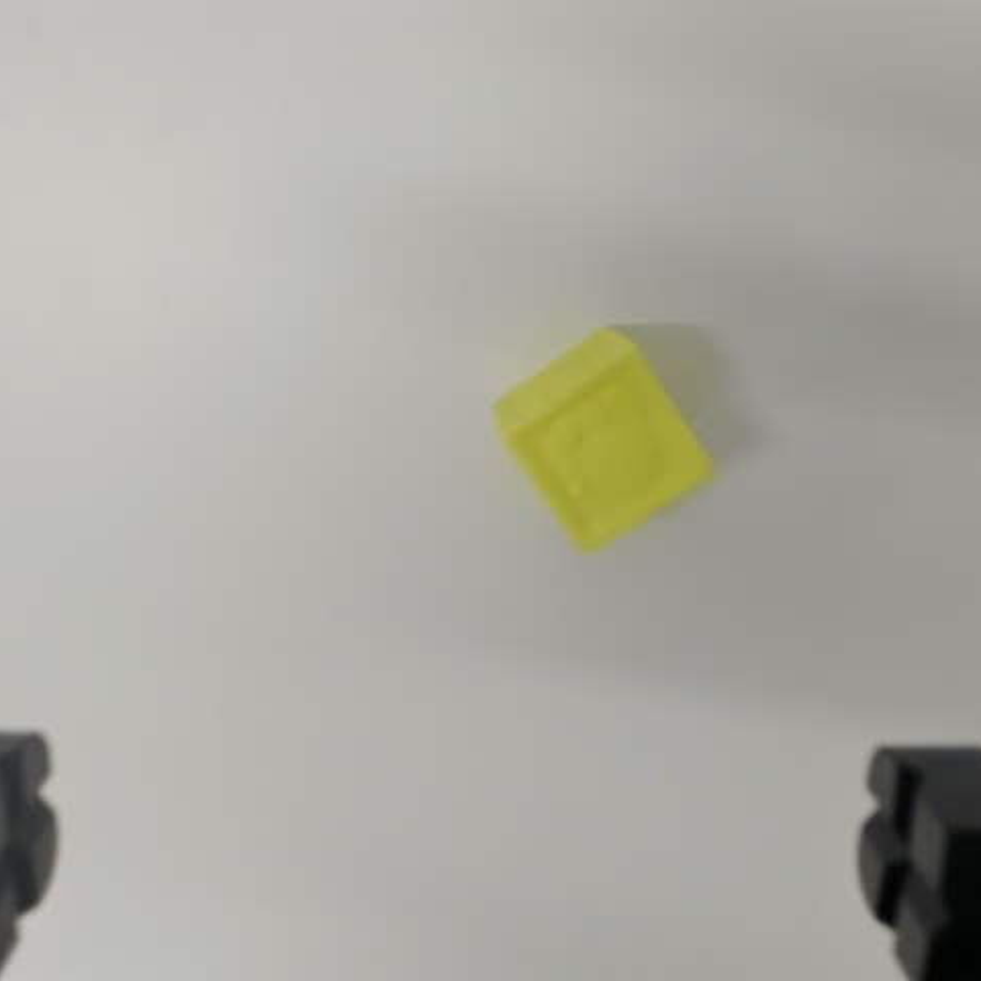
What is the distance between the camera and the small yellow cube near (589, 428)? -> Roughly 35.0 centimeters from the viewpoint.
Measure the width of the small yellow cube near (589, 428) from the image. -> It measures about 5.4 centimeters.
